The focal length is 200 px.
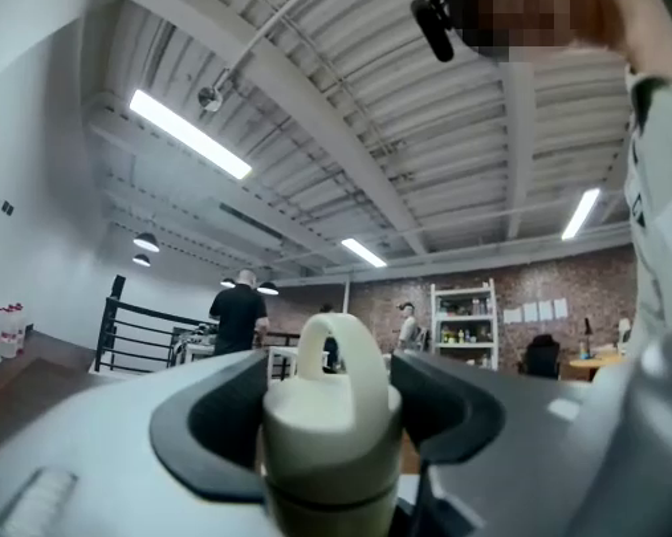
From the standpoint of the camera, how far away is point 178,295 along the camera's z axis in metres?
4.902

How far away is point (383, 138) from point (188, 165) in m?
2.454

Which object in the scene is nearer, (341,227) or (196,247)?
(341,227)

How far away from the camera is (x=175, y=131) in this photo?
1081mm

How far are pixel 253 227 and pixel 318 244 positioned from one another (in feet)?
4.454

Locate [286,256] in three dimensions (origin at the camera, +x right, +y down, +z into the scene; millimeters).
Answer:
(-1179, -284, 4701)

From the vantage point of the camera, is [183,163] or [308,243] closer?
[183,163]

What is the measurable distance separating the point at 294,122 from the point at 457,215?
2.724 metres

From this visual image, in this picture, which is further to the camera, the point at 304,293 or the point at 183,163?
the point at 304,293

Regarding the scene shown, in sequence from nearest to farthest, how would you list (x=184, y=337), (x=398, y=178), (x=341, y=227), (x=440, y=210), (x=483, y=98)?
(x=483, y=98), (x=184, y=337), (x=398, y=178), (x=440, y=210), (x=341, y=227)

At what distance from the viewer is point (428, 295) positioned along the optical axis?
12.619 feet

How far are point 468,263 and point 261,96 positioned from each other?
164.05 inches

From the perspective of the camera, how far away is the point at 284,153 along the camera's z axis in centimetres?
207.3

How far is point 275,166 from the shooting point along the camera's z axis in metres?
2.285

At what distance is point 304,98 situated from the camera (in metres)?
1.194

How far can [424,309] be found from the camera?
149.51 inches

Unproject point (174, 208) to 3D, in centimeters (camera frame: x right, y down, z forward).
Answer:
(-337.6, -121.8, 335.0)

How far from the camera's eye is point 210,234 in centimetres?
400.1

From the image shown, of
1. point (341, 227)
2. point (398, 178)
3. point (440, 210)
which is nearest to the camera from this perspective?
point (398, 178)

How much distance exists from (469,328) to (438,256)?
1.432 m

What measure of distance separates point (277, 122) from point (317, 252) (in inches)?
103.08

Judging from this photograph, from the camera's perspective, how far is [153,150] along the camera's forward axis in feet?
5.493

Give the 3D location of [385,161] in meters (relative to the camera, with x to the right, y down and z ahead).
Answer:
(0.568, -1.216, 2.067)
